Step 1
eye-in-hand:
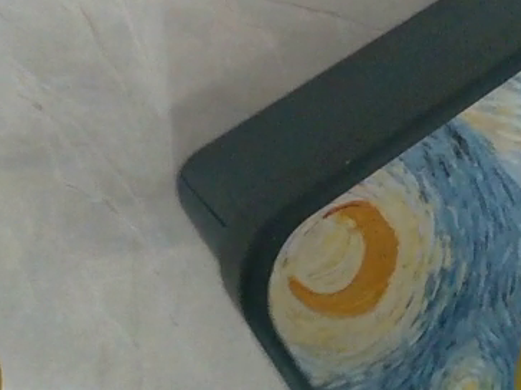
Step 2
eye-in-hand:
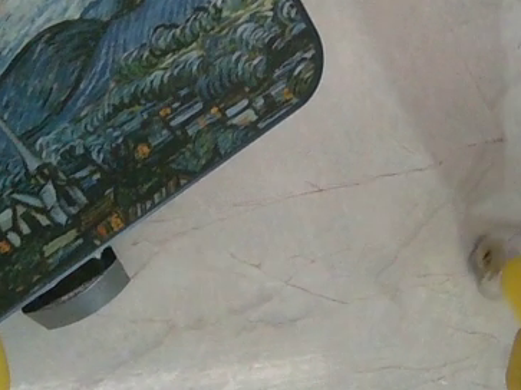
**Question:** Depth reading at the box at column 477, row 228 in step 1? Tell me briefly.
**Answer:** The depth is 10.0 cm.

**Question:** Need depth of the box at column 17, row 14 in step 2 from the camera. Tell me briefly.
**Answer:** Roughly 11.2 cm from the viewpoint.

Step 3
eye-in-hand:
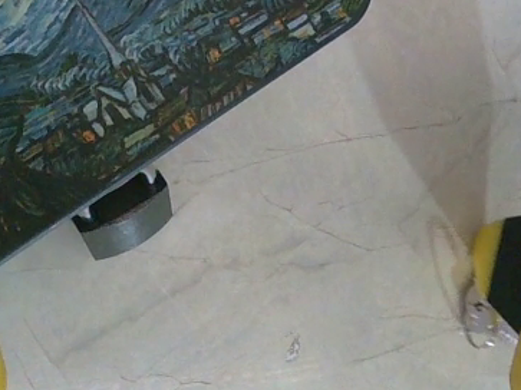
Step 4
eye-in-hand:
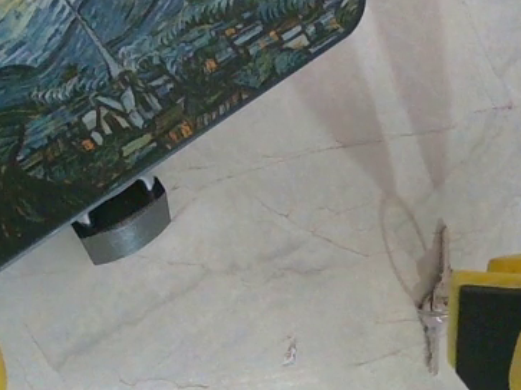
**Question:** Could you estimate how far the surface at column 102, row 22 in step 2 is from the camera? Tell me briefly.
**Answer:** The surface at column 102, row 22 in step 2 sits about 11.9 cm away.

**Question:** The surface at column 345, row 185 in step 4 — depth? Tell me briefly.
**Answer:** Looks like 24.6 cm.

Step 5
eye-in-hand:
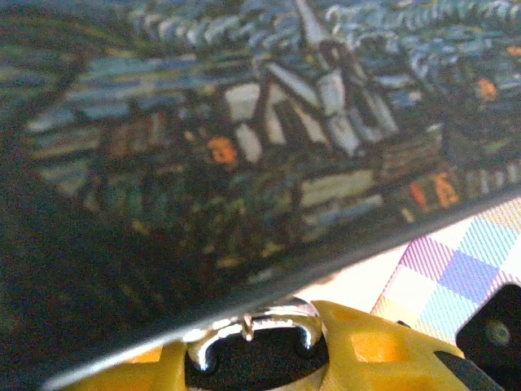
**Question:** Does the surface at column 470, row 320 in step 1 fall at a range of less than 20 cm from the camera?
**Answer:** yes

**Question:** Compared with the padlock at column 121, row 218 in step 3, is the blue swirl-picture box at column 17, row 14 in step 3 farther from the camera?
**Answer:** no

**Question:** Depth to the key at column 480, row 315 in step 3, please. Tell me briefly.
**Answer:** It's roughly 28.3 cm from the lens.

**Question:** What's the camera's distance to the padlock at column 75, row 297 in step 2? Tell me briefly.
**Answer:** About 17.4 cm from the camera.

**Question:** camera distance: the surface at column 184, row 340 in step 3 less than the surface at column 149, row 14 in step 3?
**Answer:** no

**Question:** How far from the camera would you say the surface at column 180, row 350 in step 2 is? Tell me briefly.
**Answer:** It's 21.9 cm away.

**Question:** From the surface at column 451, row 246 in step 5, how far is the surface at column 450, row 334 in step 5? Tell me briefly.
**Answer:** About 19.2 cm, straight-line.

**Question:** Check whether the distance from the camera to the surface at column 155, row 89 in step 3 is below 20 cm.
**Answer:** yes

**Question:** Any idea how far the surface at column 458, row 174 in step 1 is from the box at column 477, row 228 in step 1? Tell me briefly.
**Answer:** Approximately 1.1 cm.

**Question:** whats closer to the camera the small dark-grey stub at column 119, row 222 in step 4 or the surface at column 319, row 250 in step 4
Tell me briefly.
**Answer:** The small dark-grey stub at column 119, row 222 in step 4 is nearer.

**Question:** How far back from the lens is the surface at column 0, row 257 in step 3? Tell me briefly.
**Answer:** Its depth is about 12.4 cm.

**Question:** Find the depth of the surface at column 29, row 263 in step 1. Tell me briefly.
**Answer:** Somewhere near 15.1 cm.

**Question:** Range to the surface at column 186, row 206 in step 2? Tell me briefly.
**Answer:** About 21.1 cm from the camera.

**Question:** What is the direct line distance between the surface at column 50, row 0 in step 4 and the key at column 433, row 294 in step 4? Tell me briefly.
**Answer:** Approximately 21.9 cm.

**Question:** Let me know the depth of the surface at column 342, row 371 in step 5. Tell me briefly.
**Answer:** Its depth is about 5.7 cm.

